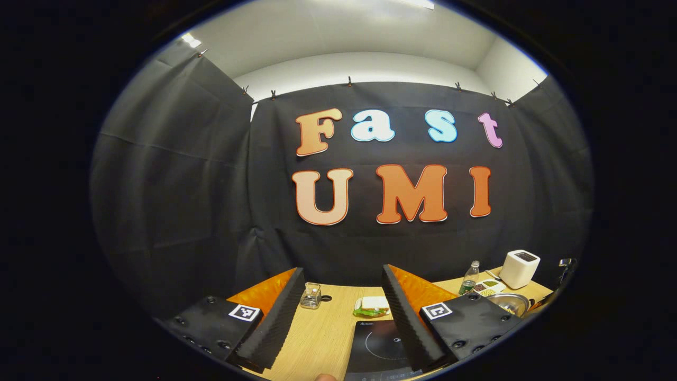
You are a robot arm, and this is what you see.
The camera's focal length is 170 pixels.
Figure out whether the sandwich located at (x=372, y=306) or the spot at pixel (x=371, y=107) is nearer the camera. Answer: The sandwich located at (x=372, y=306)
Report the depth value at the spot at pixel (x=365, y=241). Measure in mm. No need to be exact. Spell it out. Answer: Seven hundred seventy-eight millimetres
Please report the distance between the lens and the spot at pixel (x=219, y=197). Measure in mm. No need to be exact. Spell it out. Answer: Six hundred forty-one millimetres
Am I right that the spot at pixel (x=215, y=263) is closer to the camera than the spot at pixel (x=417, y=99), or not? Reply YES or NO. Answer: YES
